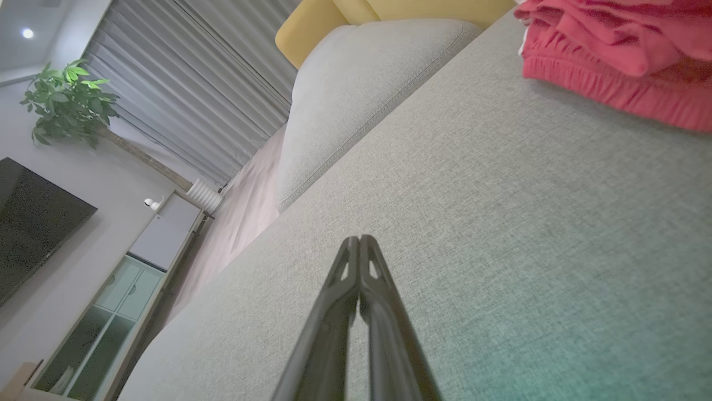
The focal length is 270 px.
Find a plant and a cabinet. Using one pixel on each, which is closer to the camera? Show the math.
Plant: pixel (69, 100), depth ≈ 230.7 cm
Cabinet: pixel (134, 278), depth ≈ 198.8 cm
Compare the depths: 198.8 < 230.7
Closer to the camera: cabinet
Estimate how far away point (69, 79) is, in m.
2.358
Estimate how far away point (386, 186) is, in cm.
23.8
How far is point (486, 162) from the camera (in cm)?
17.7
